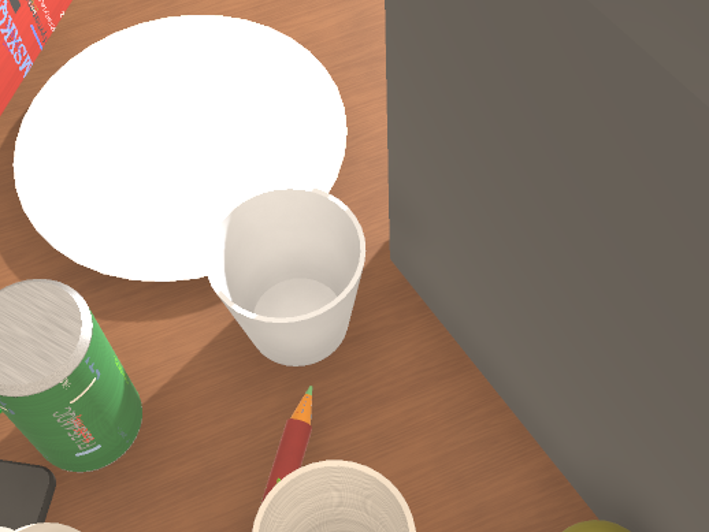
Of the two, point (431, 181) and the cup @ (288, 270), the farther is the cup @ (288, 270).
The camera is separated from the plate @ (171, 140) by 700 mm.
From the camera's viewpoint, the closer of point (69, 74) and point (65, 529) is point (65, 529).
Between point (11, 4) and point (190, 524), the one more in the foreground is point (190, 524).
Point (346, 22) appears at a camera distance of 756 mm.
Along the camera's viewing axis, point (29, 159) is 685 mm out.
